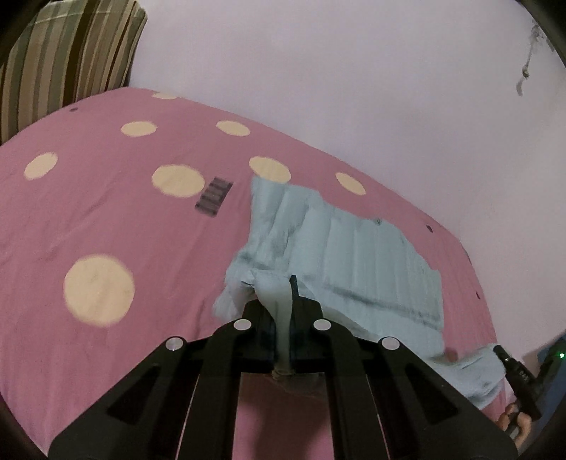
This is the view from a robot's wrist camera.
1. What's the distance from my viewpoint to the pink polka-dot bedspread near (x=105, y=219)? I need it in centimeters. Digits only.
26.2
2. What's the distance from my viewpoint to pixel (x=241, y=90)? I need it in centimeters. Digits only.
66.9
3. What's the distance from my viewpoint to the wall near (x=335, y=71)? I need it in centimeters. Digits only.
56.5
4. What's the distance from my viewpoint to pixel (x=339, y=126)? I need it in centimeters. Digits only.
69.0
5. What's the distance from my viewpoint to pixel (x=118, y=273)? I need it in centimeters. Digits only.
22.4
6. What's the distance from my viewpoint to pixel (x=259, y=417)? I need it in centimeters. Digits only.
18.0
